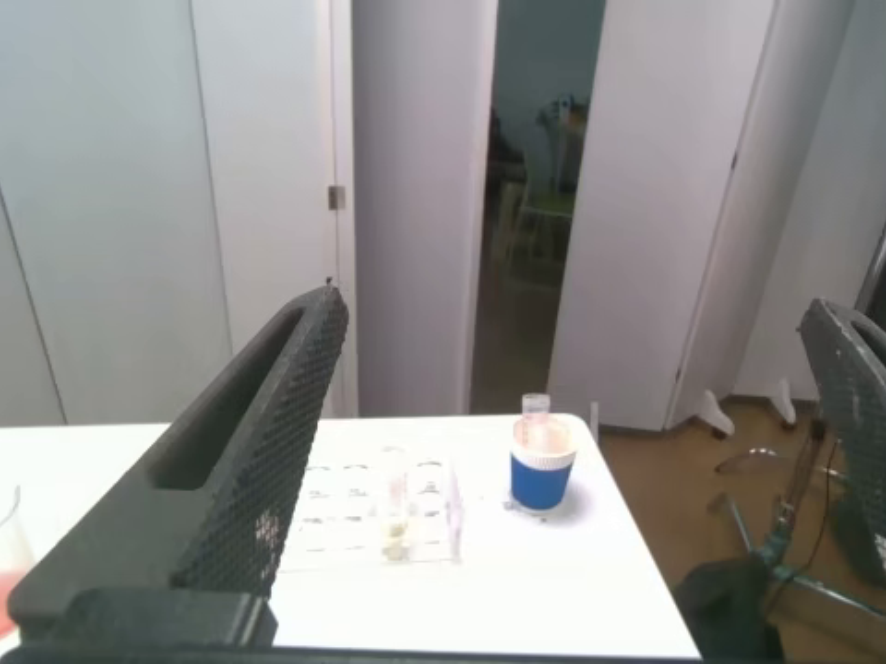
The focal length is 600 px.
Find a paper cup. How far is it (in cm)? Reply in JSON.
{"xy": [541, 467], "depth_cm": 62.0}
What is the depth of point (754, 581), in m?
1.257
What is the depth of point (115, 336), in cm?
138.8
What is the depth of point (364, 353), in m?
1.594
